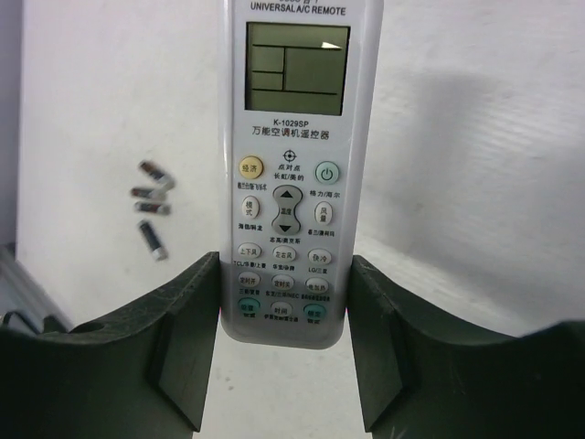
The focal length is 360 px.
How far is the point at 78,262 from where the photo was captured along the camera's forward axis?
1.430 ft

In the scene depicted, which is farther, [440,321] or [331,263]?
[331,263]

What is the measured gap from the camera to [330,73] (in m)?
0.11

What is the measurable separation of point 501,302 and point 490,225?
1.52 inches

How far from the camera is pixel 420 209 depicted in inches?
7.68

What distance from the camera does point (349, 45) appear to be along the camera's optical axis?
10.8cm

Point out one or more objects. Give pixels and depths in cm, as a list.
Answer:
- white remote control (285, 165): 11.8 cm

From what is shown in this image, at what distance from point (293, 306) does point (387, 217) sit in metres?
0.10

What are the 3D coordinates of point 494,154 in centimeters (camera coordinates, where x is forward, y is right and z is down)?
(17.2, 9.9, -3.1)

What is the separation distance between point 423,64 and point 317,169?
4.36 inches

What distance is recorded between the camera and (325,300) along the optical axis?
5.07 inches

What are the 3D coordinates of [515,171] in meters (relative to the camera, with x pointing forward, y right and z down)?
(0.168, 0.106, -0.022)

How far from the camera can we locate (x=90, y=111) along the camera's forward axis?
15.08 inches

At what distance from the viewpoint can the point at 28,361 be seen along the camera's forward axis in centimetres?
4.2

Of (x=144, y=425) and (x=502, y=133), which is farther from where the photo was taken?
(x=502, y=133)

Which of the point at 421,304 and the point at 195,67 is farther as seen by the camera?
the point at 195,67

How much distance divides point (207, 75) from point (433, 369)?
0.27m

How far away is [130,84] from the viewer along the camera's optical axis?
1.104 ft
